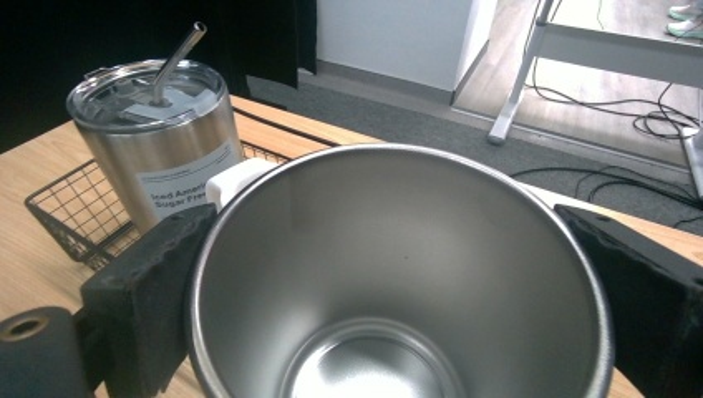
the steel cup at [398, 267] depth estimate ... 11.2 centimeters
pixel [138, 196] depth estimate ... 21.6 centimeters
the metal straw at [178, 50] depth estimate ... 18.7 centimeters
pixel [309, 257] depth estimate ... 10.3 centimeters
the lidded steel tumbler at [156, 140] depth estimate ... 19.5 centimeters
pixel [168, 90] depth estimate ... 21.1 centimeters
